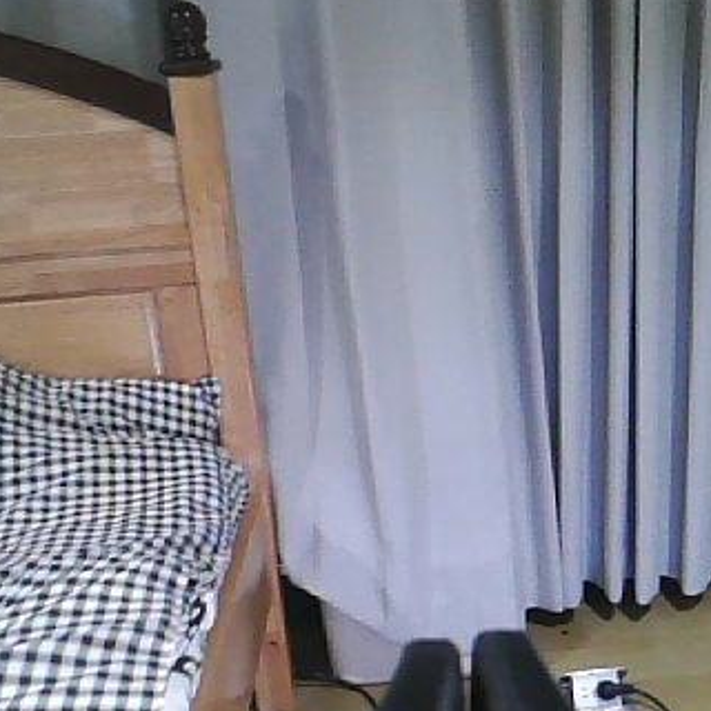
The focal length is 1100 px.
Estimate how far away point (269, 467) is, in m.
1.781
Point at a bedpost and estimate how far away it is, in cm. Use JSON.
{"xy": [189, 72], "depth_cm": 153.3}
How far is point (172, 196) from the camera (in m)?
1.605
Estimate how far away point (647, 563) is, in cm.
206.2
